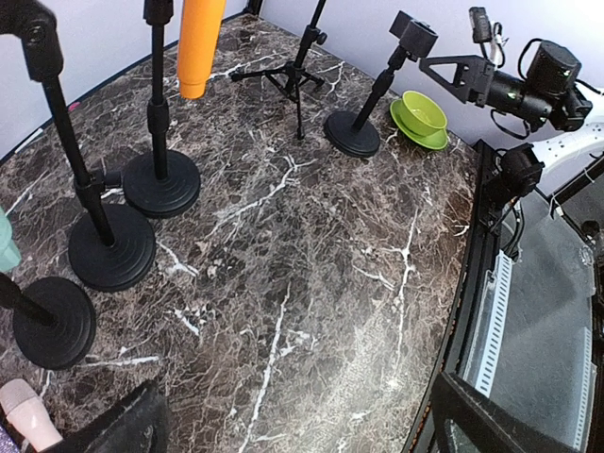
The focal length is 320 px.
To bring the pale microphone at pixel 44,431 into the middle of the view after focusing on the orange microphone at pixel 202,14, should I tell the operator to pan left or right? left
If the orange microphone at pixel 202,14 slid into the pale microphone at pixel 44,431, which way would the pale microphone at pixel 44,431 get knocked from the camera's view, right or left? left
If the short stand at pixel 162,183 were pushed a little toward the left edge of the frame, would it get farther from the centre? yes
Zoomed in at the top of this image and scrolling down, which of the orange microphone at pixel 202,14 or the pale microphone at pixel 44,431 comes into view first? the orange microphone
